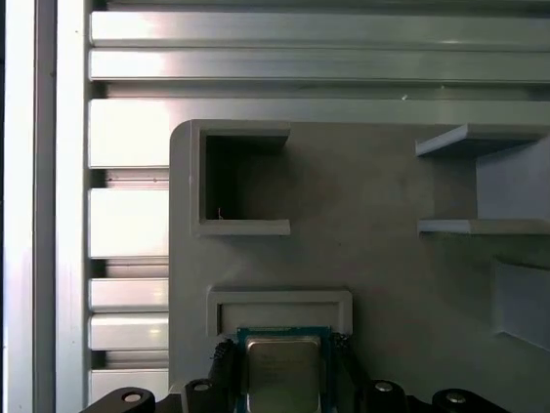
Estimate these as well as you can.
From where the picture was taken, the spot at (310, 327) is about 0.16 m away.
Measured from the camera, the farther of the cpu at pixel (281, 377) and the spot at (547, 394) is the spot at (547, 394).
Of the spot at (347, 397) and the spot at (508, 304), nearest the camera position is the spot at (347, 397).
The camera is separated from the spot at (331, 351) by 0.15 m.
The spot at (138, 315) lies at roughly 0.17 m from the camera.
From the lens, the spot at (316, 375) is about 0.15 m away.
